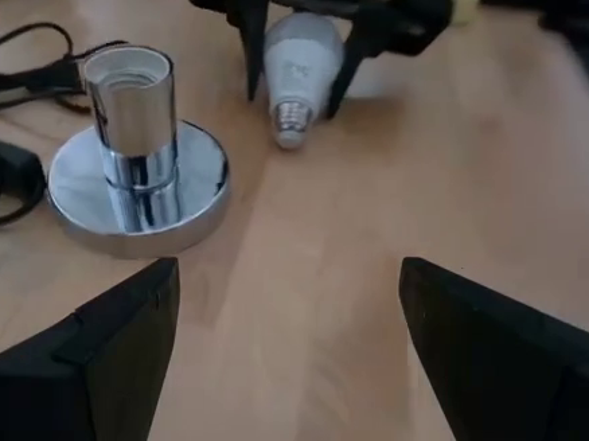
Input: Quick one: is the bulb under 6.3 centimeters wide? Format: JSON
Output: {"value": true}
Input: Quick one: the disc or the bulb, which is farther out from the camera? Format: JSON
Output: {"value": "bulb"}
